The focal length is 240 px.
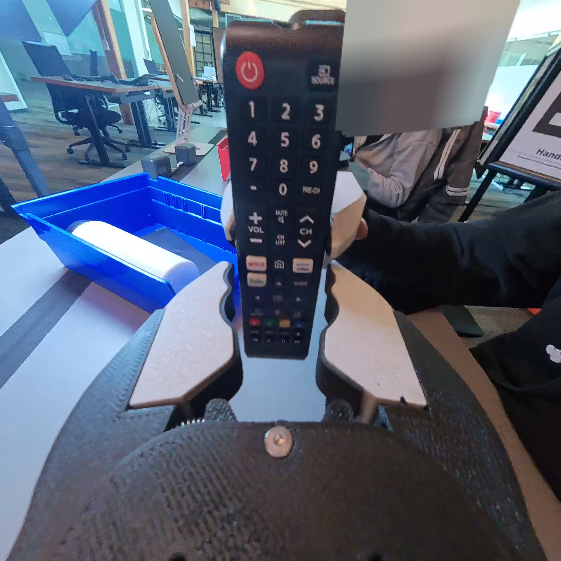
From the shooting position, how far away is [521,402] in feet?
0.88

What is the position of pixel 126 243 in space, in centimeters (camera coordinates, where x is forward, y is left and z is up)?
(32.6, 21.3, 5.2)

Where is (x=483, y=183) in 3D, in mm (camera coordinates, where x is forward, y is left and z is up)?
(765, -660, 317)

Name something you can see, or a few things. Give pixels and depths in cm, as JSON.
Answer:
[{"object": "framed sign", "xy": [537, 120], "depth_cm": 51.5}, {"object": "seated person", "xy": [403, 170], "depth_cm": 90.8}, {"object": "white roll", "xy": [133, 249], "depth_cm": 31.7}, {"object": "black TV remote", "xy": [282, 182], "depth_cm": 9.7}, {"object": "grey table", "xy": [60, 349], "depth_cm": 27.7}, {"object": "blue bin", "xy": [91, 200], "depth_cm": 39.3}]

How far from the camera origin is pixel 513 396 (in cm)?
27.7

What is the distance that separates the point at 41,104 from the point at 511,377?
769.7 centimetres

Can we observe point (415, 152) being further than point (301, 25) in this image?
Yes

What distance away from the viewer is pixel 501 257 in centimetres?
31.1

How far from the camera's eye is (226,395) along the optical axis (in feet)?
0.24

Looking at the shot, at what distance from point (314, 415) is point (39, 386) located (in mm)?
289

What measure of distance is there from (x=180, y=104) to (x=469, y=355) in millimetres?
1047

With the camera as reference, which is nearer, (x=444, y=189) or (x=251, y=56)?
(x=251, y=56)

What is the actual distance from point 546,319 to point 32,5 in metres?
6.97

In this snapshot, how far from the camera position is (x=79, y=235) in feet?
1.10

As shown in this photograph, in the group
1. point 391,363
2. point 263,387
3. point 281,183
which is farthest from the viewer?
point 263,387

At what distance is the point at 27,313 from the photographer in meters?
0.31

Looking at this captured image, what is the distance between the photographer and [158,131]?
4.24m

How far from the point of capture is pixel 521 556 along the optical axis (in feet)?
0.13
